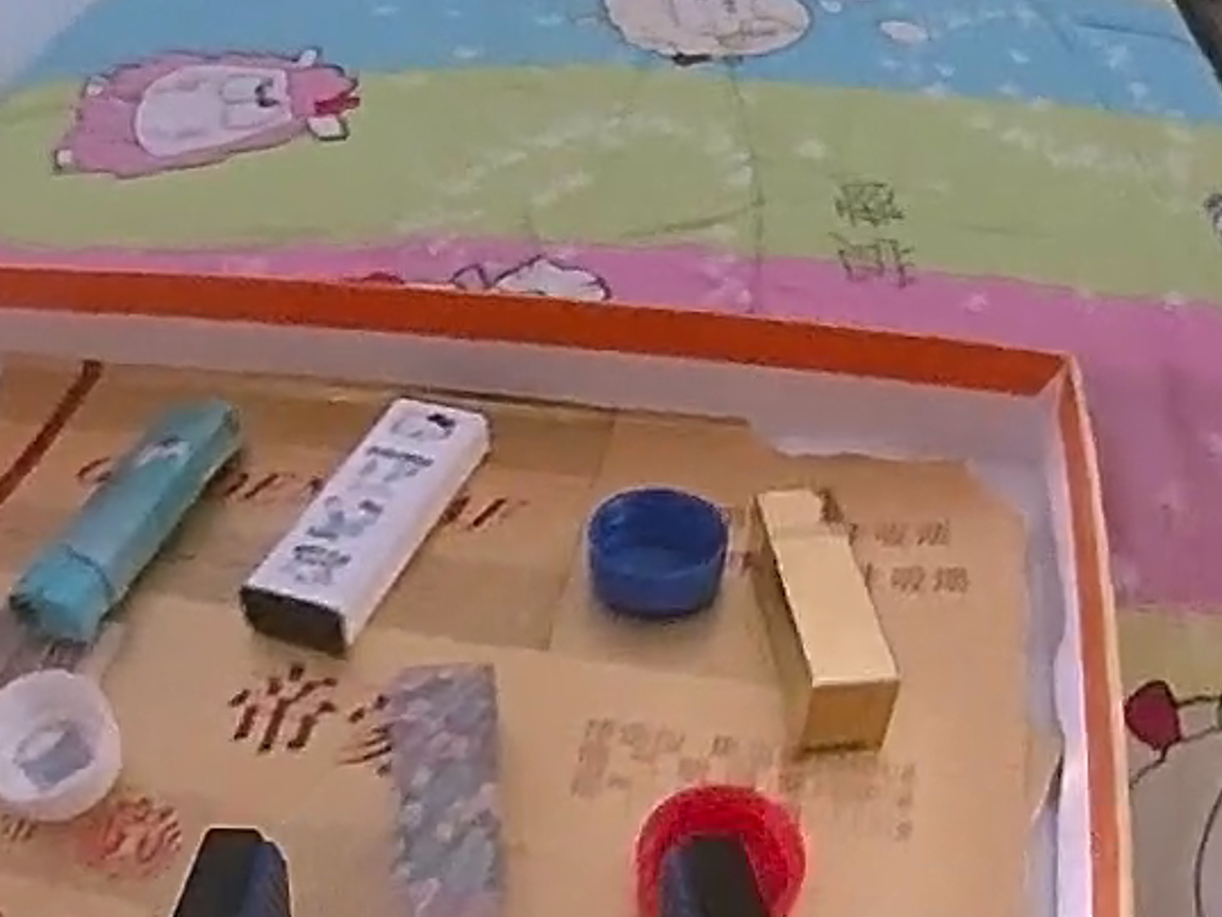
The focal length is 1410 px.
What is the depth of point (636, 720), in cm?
27.9
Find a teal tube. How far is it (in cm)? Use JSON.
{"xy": [121, 538], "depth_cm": 31.3}
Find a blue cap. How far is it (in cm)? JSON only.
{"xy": [654, 544], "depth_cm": 31.1}
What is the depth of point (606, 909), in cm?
25.0
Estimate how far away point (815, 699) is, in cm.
26.3
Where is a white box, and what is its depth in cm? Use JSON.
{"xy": [372, 492], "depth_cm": 31.9}
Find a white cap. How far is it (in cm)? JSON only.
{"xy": [44, 740], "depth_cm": 28.1}
